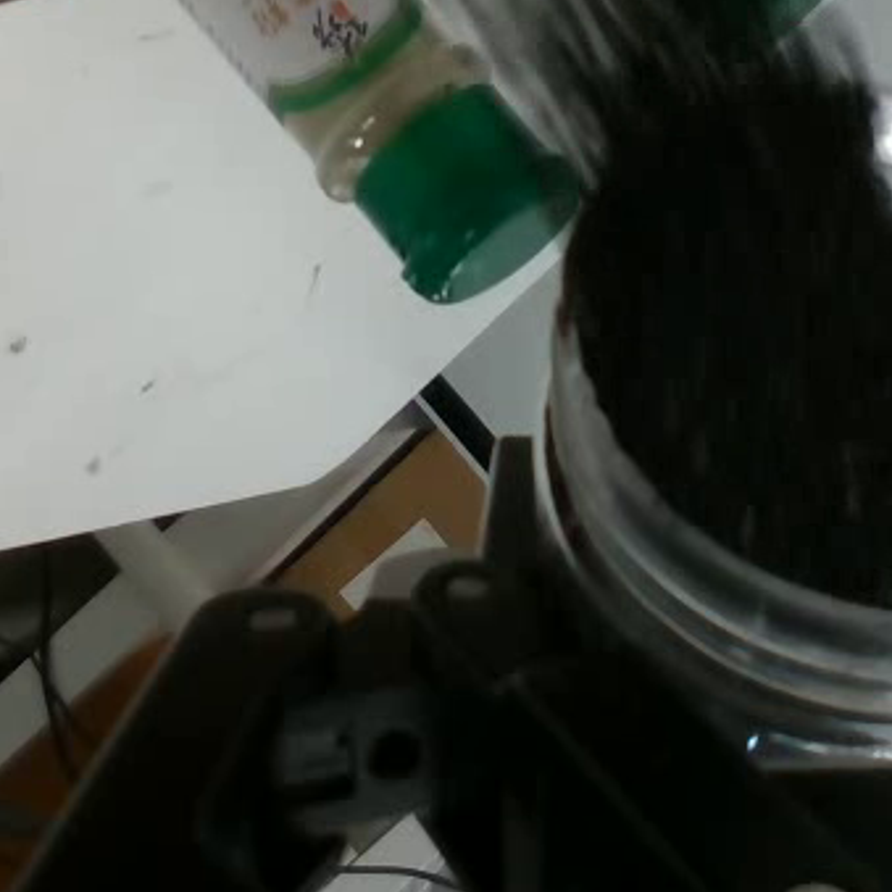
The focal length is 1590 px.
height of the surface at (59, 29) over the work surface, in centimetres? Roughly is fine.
0 centimetres
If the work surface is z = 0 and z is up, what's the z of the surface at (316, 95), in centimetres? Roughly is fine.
6 centimetres
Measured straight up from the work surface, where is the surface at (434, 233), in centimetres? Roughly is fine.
10 centimetres
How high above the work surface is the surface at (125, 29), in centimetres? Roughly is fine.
0 centimetres
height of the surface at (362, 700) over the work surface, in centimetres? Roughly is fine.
16 centimetres
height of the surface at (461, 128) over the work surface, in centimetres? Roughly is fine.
8 centimetres
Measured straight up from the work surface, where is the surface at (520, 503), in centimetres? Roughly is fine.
15 centimetres
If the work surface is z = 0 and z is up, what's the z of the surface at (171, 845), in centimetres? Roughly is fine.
16 centimetres
